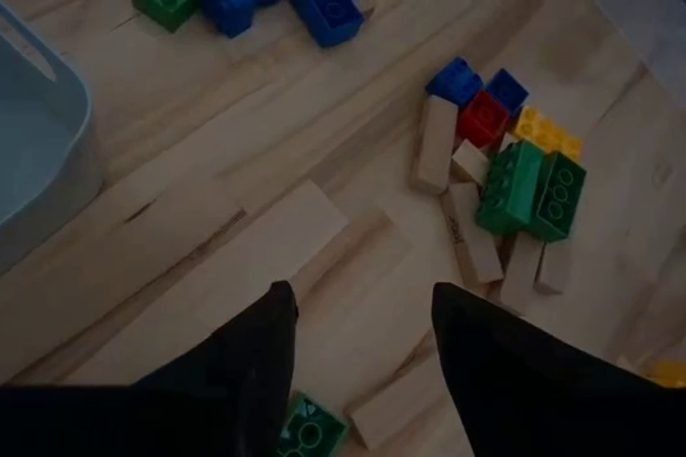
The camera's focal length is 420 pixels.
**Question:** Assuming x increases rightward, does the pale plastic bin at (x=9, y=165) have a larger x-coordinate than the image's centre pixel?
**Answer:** No

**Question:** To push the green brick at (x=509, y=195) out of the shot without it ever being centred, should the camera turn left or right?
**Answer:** Left

